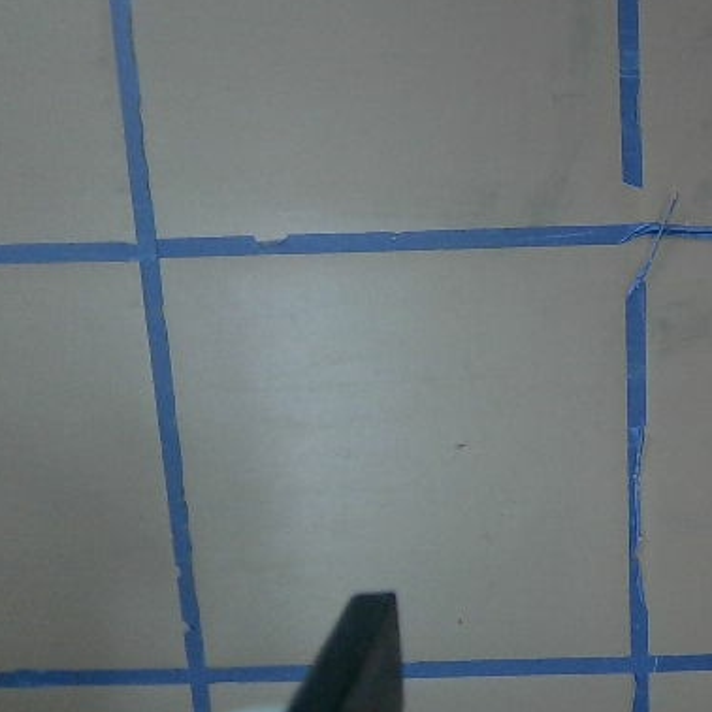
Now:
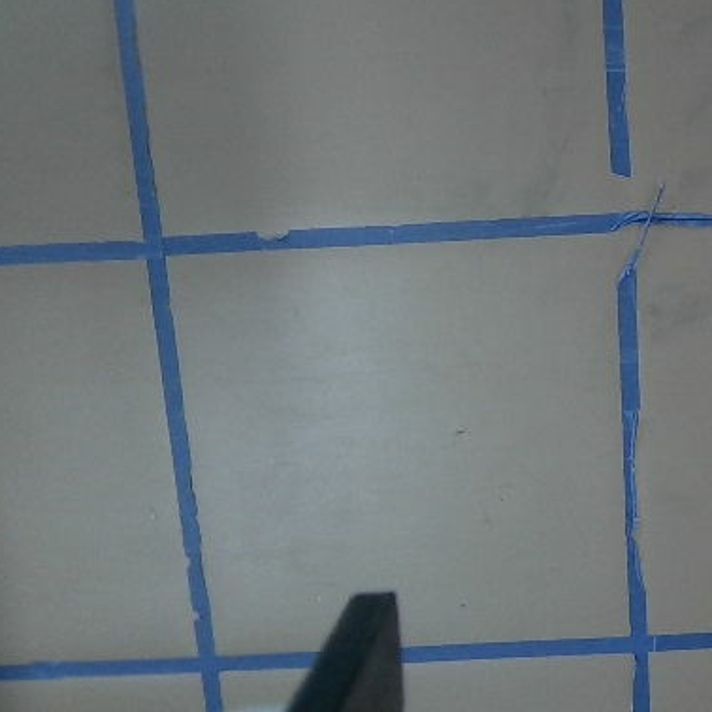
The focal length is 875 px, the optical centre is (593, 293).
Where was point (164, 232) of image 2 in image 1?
[158, 234]
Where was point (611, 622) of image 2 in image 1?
[611, 641]
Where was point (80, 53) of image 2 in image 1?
[73, 47]
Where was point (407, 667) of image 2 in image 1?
[405, 681]
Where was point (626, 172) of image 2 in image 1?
[638, 182]
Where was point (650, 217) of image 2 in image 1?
[662, 229]
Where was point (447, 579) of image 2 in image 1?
[444, 595]
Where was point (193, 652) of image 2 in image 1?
[182, 664]
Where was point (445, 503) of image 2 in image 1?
[444, 518]
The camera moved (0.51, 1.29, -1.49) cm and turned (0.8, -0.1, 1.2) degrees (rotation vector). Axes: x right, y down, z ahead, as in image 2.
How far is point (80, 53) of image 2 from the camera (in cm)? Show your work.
Match in image 1: (73, 47)
Lens distortion: small
Corrected for the turn = (73, 47) rotated by (-0.8, 0.1, -1.2) degrees = (72, 71)
Disparity in y = 71 - 53 = 18 px
Pixels from centre = 71 - 293 = -222 px
Depth = (focal length * move down - pixels from centre * move ahead) / disparity = (875 * 1.29 - (-222) * (-1.49)) / 18 = (1128.75 - 330.78) / 18 = 797.97 / 18 = 44.3 cm
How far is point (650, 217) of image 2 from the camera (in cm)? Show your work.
Match in image 1: (662, 229)
Lens distortion: small
Corrected for the turn = (662, 229) rotated by (-0.8, 0.1, -1.2) degrees = (662, 240)
Disparity in y = 240 - 217 = 23 px
Pixels from centre = 240 - 293 = -53 px
Depth = (focal length * move down - pixels from centre * move ahead) / disparity = (875 * 1.29 - (-53) * (-1.49)) / 23 = (1128.75 - 78.97) / 23 = 1049.78 / 23 = 45.6 cm
